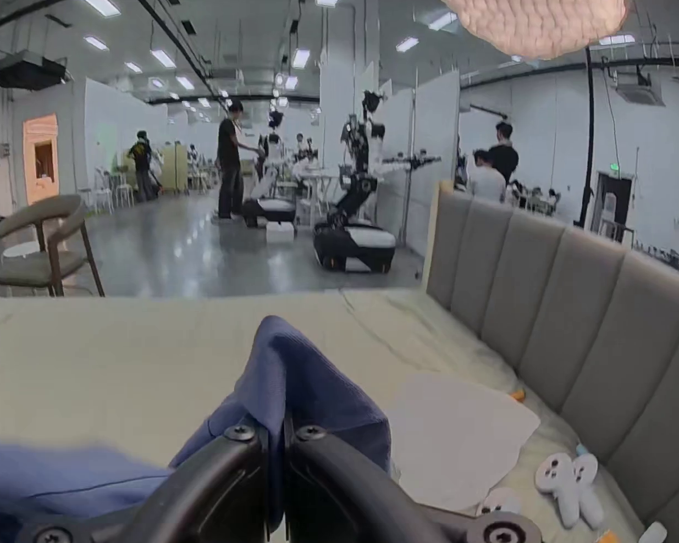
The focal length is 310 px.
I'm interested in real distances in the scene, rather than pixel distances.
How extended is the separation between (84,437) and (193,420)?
0.660 feet

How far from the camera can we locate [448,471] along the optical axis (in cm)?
37.8

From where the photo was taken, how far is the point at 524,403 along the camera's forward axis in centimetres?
57.0

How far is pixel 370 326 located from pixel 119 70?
844.7 centimetres

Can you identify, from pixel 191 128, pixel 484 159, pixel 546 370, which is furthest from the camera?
pixel 191 128

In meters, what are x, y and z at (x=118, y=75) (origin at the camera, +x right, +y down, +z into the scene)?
(-5.124, -4.928, 5.296)

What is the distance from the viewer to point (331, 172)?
3.830 m

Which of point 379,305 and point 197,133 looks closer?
point 379,305

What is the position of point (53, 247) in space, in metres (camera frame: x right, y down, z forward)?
(-1.221, -0.117, 0.956)

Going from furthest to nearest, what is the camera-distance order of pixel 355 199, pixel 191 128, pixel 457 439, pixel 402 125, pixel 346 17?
pixel 191 128 > pixel 346 17 > pixel 402 125 > pixel 355 199 > pixel 457 439

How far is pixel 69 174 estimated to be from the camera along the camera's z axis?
4.841 m

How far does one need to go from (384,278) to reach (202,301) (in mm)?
1918

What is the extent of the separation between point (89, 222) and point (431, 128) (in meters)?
5.292

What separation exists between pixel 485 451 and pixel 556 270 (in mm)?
392

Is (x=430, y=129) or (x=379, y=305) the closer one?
(x=379, y=305)

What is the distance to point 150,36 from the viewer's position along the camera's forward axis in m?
4.779

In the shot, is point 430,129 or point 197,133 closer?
point 430,129

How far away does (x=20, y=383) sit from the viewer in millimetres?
390

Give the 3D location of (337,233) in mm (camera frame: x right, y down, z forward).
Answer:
(-10, -316, 2583)

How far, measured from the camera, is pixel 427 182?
2.970 m

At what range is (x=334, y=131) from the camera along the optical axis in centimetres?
554.5

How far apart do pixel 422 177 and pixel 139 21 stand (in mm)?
6767

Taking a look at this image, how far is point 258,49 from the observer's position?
635.5 cm
